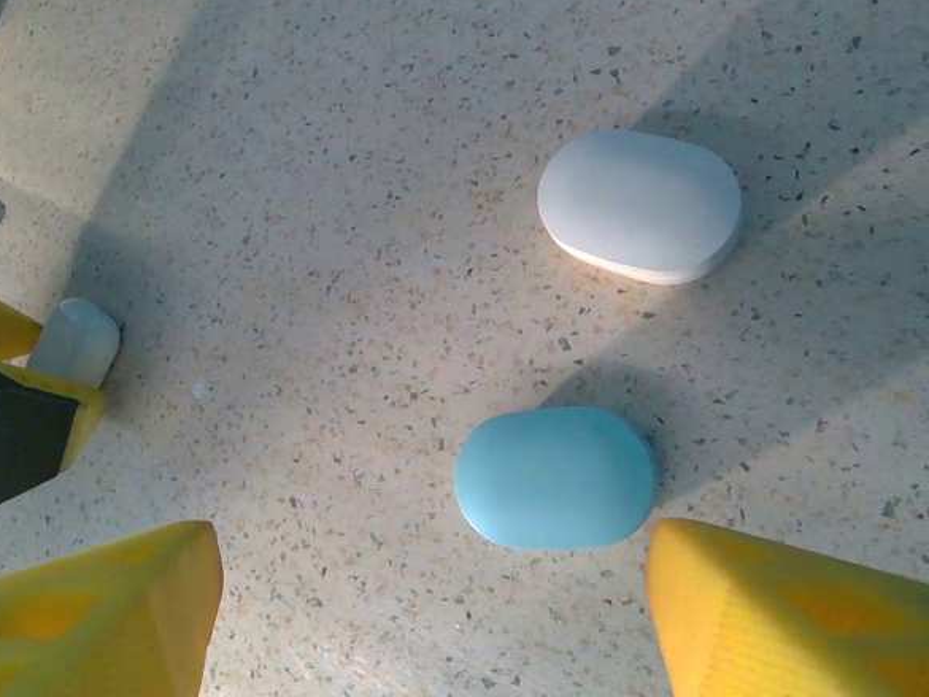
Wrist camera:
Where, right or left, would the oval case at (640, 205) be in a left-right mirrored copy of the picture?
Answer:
left
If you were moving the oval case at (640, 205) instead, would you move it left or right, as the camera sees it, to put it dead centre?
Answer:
left
